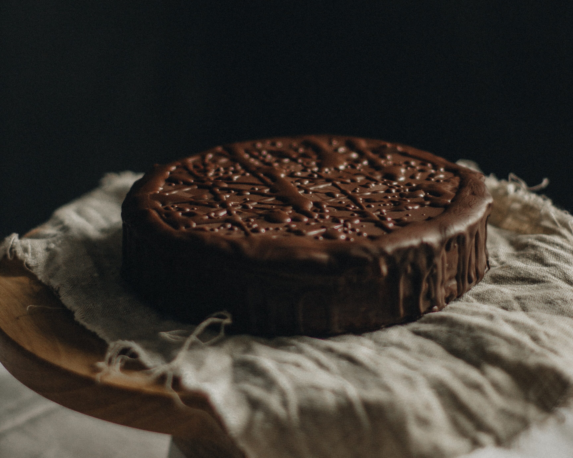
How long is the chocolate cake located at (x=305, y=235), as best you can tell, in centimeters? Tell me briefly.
End to end, the chocolate cake located at (x=305, y=235) spans about 19.8 cm.
